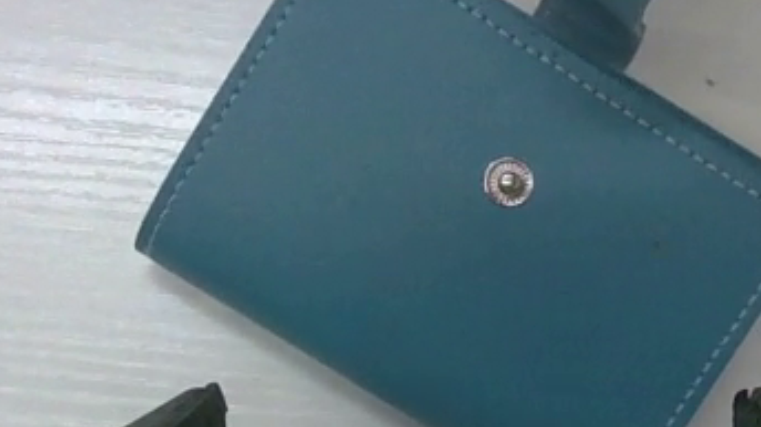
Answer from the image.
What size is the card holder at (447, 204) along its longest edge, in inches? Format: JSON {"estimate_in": 4.2}
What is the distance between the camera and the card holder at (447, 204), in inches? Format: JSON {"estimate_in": 6.9}
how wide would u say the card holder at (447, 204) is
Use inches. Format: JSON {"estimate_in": 2.9}
